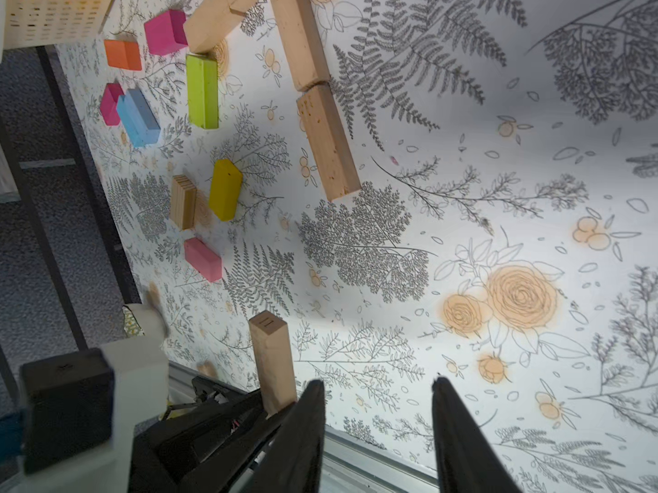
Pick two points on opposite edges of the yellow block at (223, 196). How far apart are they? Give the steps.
Actual span ≈ 6.2 cm
Opposite edges: (220, 219), (230, 161)
Span in the image = √((230 - 220)² + (219 - 161)²) = 59 px
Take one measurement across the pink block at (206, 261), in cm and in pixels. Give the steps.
Actual span ≈ 6.5 cm
Opposite edges: (185, 241), (222, 277)
Span in the image = √((222 - 185)² + (277 - 241)²) = 52 px
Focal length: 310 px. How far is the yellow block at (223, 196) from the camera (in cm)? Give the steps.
Depth = focal length × actual span / span in the image = 310 × 6.2 / 59 = 32.6 cm
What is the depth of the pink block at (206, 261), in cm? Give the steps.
Depth = focal length × actual span / span in the image = 310 × 6.5 / 52 = 38.8 cm
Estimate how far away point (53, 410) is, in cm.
11.9
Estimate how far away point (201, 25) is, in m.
0.28
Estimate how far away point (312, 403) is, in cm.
8.3
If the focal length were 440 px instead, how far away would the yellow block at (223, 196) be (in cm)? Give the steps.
Depth = focal length × actual span / span in the image = 440 × 6.2 / 59 = 46.2 cm
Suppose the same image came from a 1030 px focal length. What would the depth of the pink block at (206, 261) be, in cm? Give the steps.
Depth = focal length × actual span / span in the image = 1030 × 6.5 / 52 = 128.8 cm
